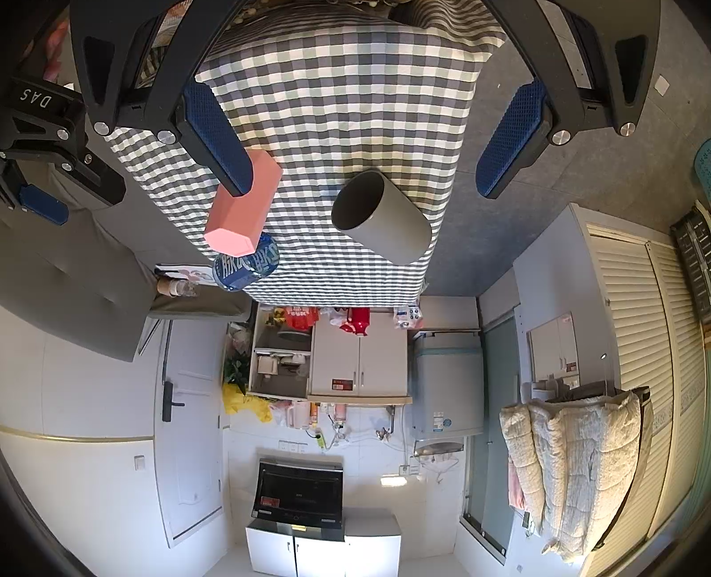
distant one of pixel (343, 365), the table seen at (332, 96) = pixel (343, 365)
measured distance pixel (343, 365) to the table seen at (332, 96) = 75 inches
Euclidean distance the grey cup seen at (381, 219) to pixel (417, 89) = 5 inches
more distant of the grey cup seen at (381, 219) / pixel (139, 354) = pixel (139, 354)
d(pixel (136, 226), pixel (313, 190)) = 32 inches
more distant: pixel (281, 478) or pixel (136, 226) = pixel (281, 478)
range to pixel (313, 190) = 12 inches
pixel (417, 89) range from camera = 7 inches
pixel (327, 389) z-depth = 72 inches
